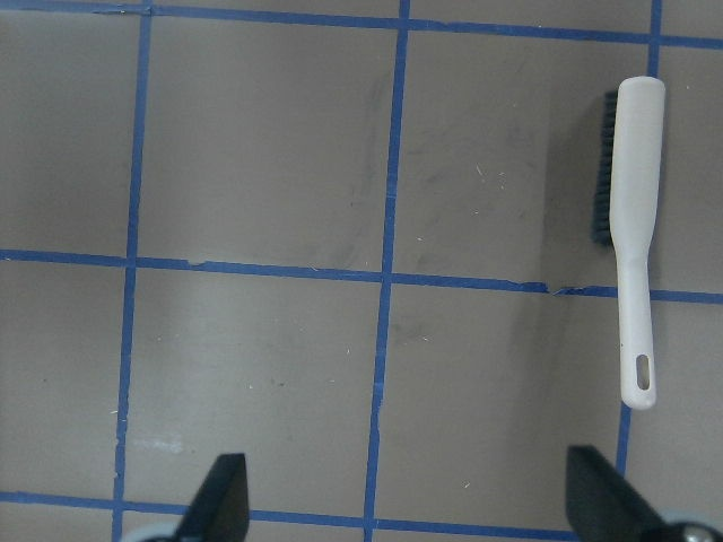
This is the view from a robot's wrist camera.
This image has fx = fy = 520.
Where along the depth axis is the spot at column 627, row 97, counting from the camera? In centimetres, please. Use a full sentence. Measured from the camera, the spot at column 627, row 97 is 43.9 cm away.
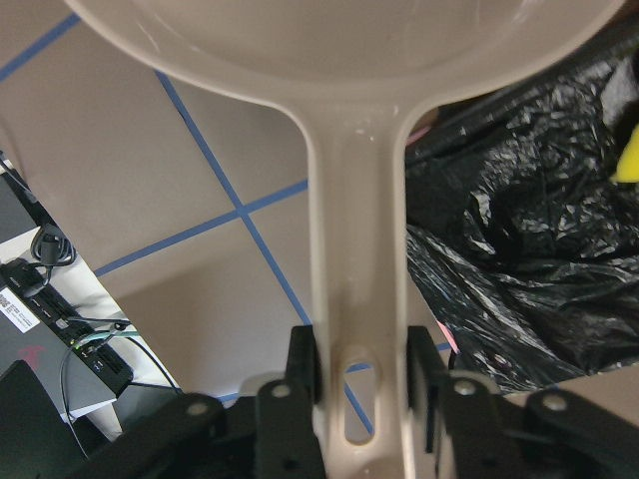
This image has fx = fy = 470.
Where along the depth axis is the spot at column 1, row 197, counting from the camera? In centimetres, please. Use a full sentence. Measured from the camera, the spot at column 1, row 197 is 64.1 cm away.
